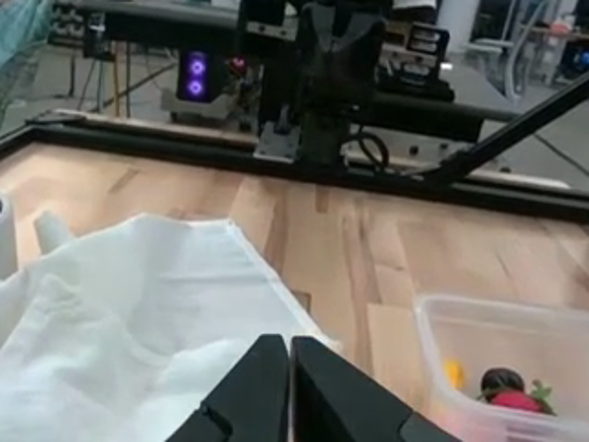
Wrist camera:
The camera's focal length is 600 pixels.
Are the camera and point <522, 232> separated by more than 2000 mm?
Nope
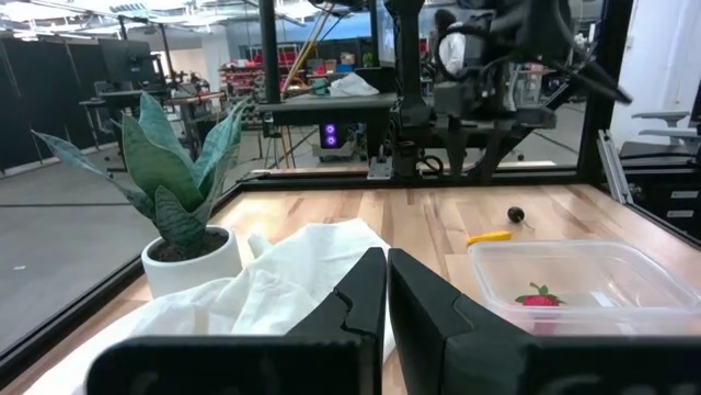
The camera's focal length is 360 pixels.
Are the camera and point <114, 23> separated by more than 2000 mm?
Yep
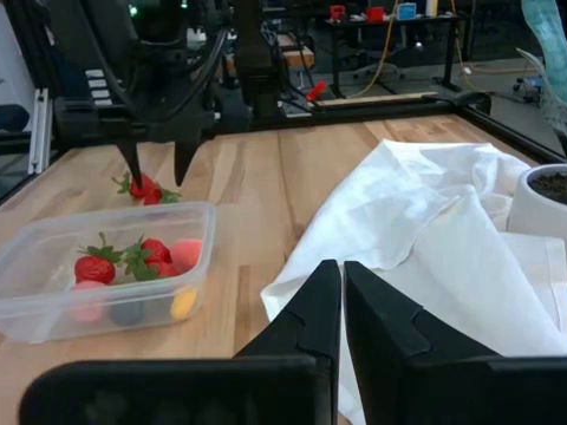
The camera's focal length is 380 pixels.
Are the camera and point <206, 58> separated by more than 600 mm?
Nope
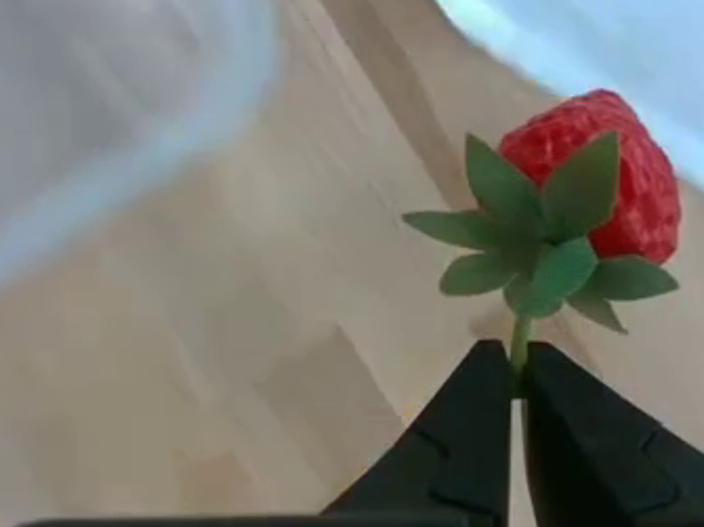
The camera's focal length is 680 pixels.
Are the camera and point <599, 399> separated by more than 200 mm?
Nope
